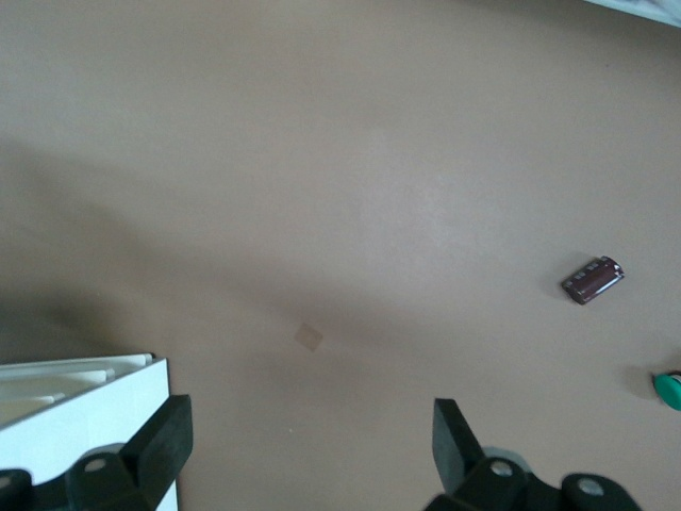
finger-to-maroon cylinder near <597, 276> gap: 38.7 centimeters
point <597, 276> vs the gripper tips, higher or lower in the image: higher
